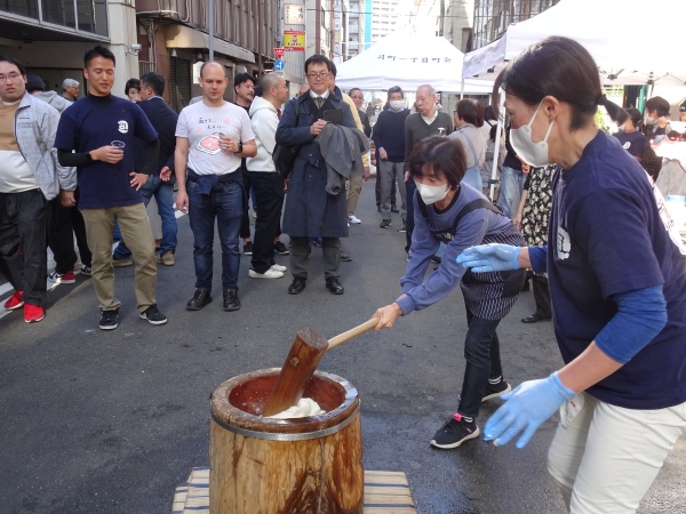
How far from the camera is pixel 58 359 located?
4406mm

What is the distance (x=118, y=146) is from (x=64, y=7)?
938 cm

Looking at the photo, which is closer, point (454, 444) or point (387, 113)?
point (454, 444)

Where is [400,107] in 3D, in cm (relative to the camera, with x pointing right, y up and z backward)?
(88, 227, -965)

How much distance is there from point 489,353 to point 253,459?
82.3 inches

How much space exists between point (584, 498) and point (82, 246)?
18.9 feet

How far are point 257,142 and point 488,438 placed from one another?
504 centimetres

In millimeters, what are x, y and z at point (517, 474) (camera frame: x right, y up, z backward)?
(868, -1084, -3154)

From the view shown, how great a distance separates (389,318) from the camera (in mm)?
2596

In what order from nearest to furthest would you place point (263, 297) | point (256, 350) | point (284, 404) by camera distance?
point (284, 404)
point (256, 350)
point (263, 297)

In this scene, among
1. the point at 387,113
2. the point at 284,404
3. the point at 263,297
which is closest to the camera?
the point at 284,404

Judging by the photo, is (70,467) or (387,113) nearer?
(70,467)

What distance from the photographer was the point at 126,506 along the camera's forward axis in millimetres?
2805

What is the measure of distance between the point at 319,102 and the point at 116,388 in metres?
3.08

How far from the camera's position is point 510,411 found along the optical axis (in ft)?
5.61

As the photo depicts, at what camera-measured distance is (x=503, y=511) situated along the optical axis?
2867 millimetres

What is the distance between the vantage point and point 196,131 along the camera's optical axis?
17.3 feet

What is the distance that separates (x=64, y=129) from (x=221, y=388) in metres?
3.32

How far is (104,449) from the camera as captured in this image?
327 cm

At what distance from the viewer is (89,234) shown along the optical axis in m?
4.83

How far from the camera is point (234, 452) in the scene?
183cm

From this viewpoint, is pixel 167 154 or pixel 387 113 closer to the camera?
pixel 167 154

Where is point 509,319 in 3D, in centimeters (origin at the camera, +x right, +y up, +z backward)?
(143, -54, -544)
